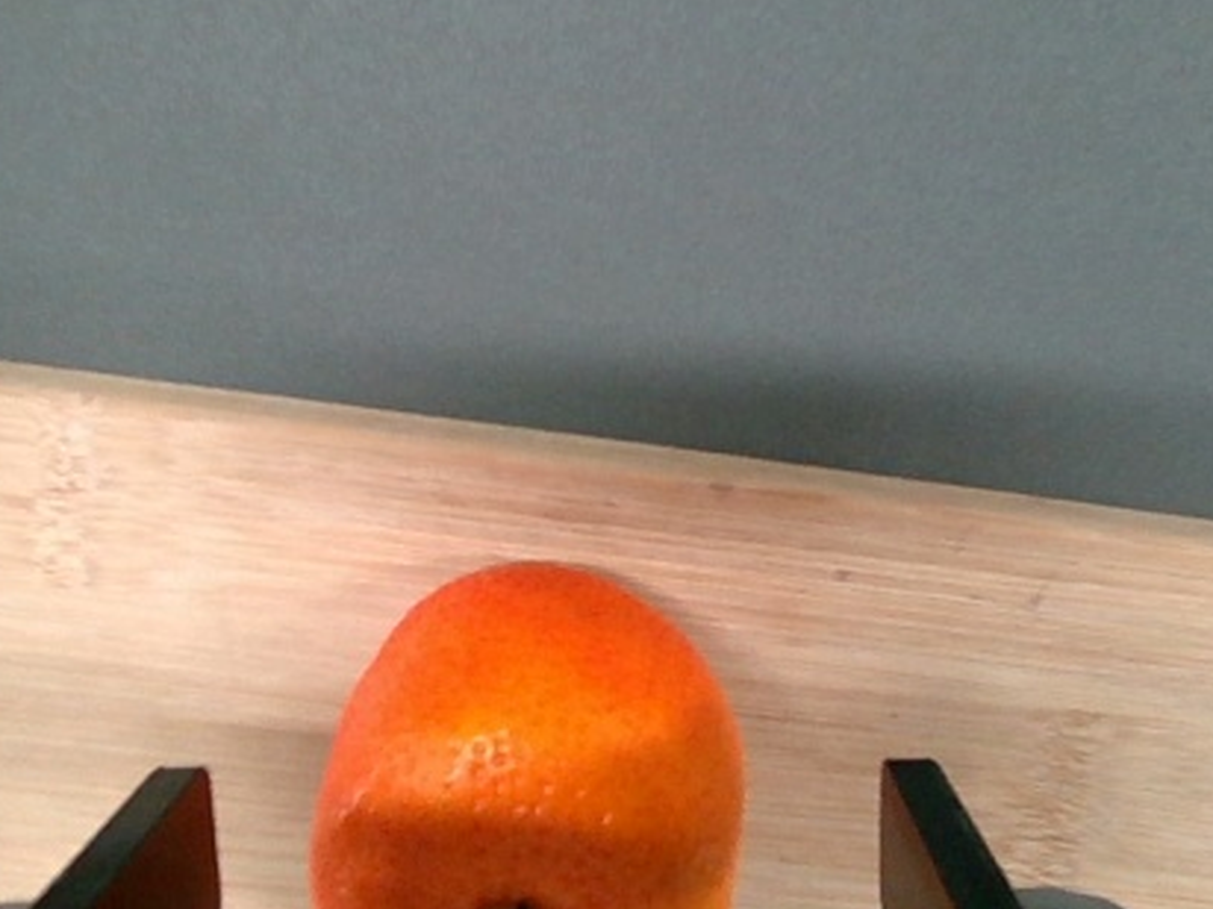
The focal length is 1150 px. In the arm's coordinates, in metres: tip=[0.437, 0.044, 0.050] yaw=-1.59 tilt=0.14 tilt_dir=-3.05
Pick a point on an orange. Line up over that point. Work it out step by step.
Orange: pixel (534, 789)
Spot straight below the gripper: (552, 837)
Offset right in the image ≈ 0.000 m
Offset up in the image ≈ 0.017 m
Image right, in the arm's axes = (cos(yaw), sin(yaw)) = (cos(-1.59), sin(-1.59)) = (-0.019, -1.000)
Image up, in the arm's axes = (-sin(yaw), cos(yaw)) = (1.000, -0.019)
Move = offset right × image right + offset up × image up = 0.000 × (-0.019, -1.000) + 0.017 × (1.000, -0.019) = (0.017, 0.000) m
New position = tip + move = (0.437, 0.044) + (0.017, 0.000) = (0.454, 0.044) m
Length of the move = √(0.017² + 0.000²) = 0.017 m
Already lined up (within 0.02 m)? 0.017 < 0.02, so yes
